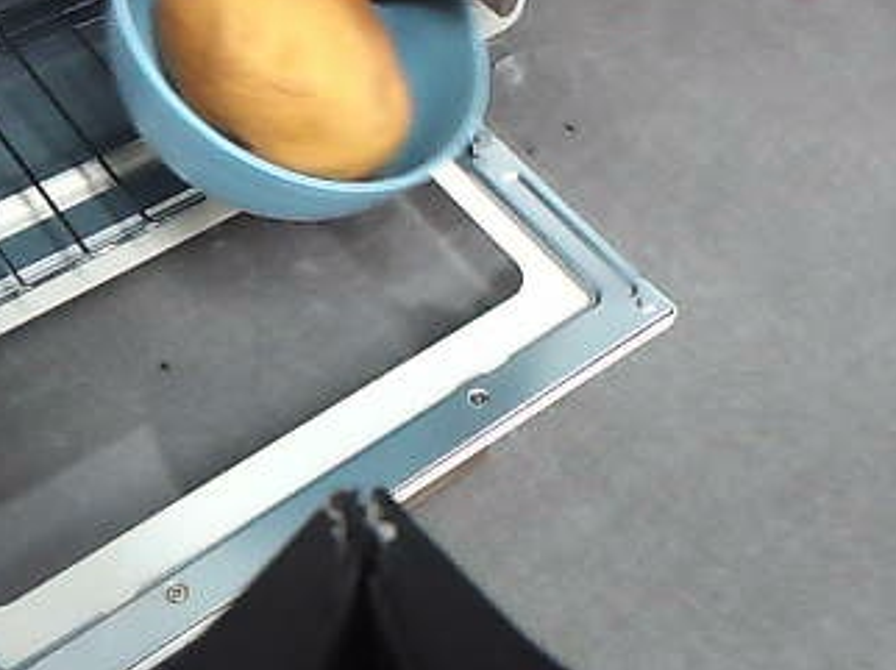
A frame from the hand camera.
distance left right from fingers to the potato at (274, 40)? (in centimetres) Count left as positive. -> 2.8
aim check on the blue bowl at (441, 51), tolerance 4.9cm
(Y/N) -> Y.
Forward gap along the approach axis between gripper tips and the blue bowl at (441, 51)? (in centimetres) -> 32.8
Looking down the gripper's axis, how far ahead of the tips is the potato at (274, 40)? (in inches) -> 11.2
